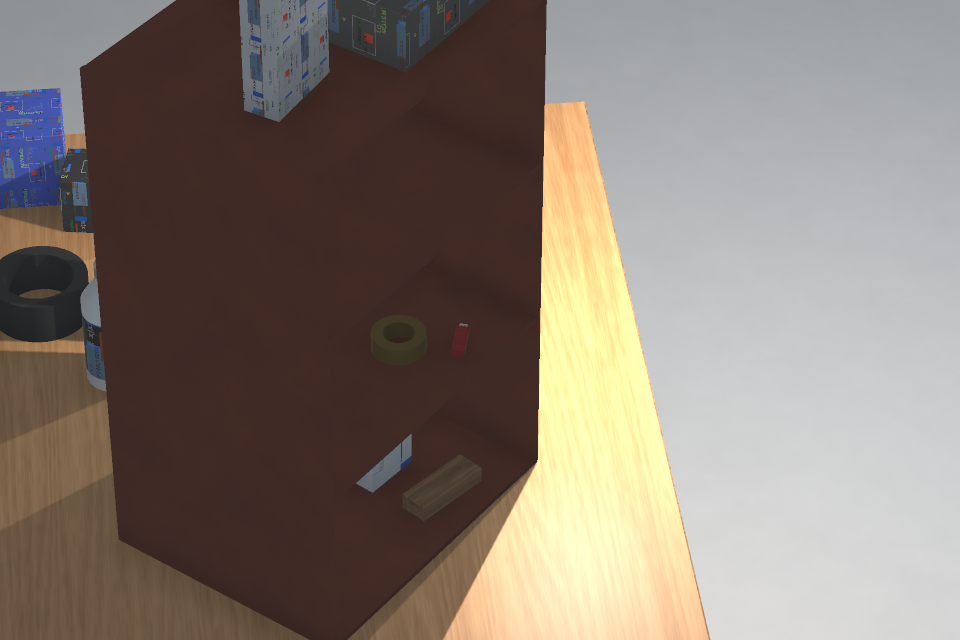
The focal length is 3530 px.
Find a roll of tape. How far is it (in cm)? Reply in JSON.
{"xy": [398, 350], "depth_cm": 344.1}
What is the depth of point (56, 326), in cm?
377.7
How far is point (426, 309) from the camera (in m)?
3.520
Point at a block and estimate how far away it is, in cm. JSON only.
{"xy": [441, 487], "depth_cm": 357.2}
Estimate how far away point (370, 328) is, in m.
3.497
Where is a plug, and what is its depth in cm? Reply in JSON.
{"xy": [460, 340], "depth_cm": 347.0}
